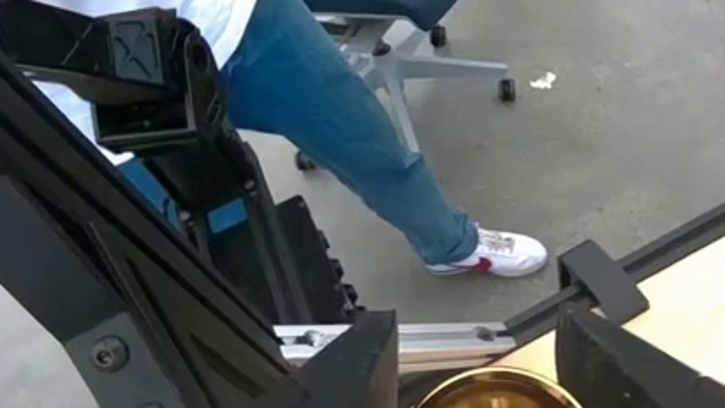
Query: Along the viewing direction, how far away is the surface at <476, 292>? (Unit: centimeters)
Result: Around 130.8 centimeters.
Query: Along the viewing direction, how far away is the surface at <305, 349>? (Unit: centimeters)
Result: Around 28.3 centimeters.
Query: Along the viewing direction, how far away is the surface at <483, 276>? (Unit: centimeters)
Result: Around 132.8 centimeters.
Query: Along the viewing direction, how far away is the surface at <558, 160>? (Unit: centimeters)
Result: Around 147.3 centimeters.
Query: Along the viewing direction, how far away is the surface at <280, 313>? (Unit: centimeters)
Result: Around 37.9 centimeters.
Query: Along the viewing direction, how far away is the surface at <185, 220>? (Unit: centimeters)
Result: Around 47.4 centimeters.
